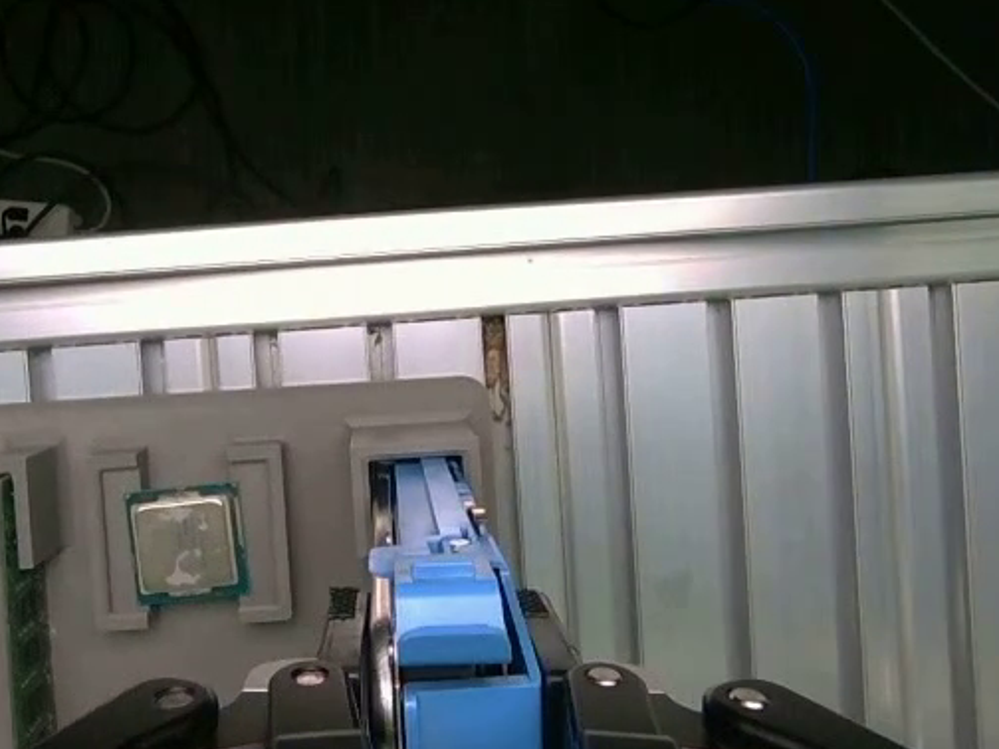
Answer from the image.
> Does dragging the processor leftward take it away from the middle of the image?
Yes.
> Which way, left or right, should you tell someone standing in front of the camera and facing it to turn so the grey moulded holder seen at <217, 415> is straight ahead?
Right.
